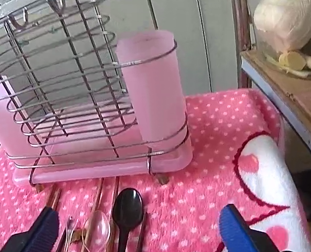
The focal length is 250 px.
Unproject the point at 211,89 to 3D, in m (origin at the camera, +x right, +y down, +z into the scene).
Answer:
(0.267, -0.175, 1.132)

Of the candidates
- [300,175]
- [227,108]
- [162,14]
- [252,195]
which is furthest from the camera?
[162,14]

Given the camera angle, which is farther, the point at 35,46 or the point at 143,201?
the point at 35,46

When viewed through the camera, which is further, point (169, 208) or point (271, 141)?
point (271, 141)

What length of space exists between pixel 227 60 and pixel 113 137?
2.840 feet

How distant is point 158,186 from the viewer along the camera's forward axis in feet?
0.998

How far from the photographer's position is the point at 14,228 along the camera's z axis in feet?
0.924

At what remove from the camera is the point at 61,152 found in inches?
13.03

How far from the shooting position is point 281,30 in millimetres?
353

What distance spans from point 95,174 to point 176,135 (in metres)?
0.117

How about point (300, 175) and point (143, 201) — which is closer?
point (143, 201)

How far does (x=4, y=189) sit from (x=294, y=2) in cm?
58.8

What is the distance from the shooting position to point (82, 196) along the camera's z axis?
1.030 ft

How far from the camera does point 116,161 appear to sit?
11.92 inches

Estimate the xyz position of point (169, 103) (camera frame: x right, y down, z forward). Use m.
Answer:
(0.015, -0.024, 0.262)

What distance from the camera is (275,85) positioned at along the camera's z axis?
1.293 ft

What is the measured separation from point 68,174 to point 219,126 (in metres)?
0.228

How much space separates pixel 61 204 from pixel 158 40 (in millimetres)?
246

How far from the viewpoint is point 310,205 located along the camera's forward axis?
53.4cm

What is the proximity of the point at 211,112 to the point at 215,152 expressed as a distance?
8.8 centimetres

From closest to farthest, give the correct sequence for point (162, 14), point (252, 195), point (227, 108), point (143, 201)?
point (252, 195) < point (143, 201) < point (227, 108) < point (162, 14)

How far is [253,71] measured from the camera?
47.4cm

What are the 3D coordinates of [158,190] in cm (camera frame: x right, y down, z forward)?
(0.4, 8.0, 29.9)
